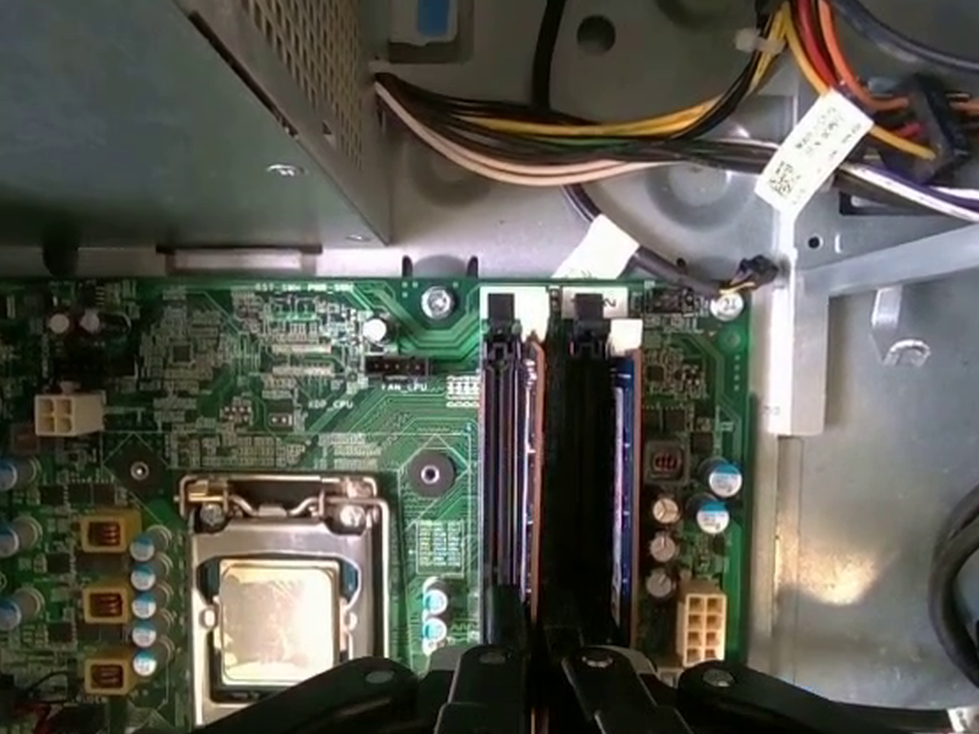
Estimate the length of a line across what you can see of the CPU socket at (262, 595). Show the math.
Real size ≈ 4.9 cm
Edge pixels: (190, 600), (383, 589)
Size in the image = √((383 − 190)² + (600 − 589)²) = 193 px
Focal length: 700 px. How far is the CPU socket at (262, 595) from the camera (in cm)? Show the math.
Distance from the camera = focal length × real size / size in the image = 700 × 4.9 / 193 = 17.8 cm
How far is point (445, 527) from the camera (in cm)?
17.9
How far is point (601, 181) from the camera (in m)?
0.182
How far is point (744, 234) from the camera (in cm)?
18.5
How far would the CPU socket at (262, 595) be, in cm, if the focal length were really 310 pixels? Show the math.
Distance from the camera = focal length × real size / size in the image = 310 × 4.9 / 193 = 7.9 cm
